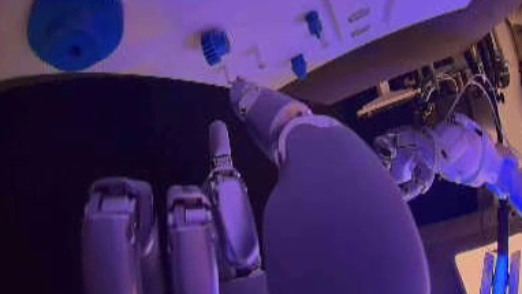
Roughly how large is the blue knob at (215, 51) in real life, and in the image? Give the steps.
Physical size ~ 2.6 cm
Edges: (215, 29), (215, 64)
Size in pixels = 64 - 29 = 35 px
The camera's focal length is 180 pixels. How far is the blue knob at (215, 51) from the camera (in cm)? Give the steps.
Depth = focal length * physical size / size in pixels = 180 * 2.6 / 35 = 13.4 cm
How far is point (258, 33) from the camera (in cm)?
17.0
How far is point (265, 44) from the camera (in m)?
0.19
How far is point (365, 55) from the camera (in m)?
0.30
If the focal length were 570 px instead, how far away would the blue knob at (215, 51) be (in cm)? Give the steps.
Depth = focal length * physical size / size in pixels = 570 * 2.6 / 35 = 42.3 cm
